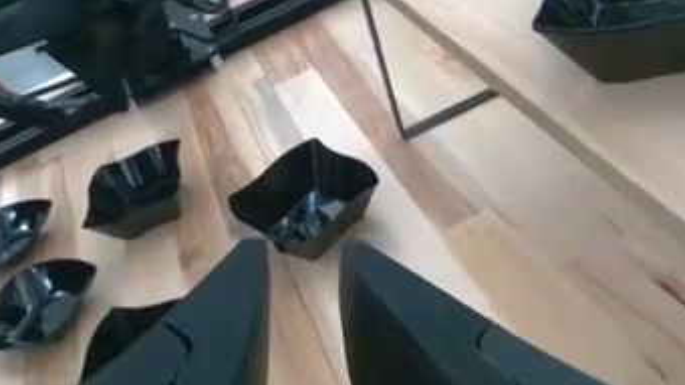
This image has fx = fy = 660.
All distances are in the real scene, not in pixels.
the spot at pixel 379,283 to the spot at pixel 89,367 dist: 0.42 metres.
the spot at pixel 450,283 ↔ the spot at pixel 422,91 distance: 0.21 metres.
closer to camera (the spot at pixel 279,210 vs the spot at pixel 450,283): The spot at pixel 450,283.
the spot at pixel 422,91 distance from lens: 0.58 metres.
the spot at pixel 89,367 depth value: 0.45 metres.
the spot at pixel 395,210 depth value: 0.48 metres.
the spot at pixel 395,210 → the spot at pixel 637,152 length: 0.25 metres.
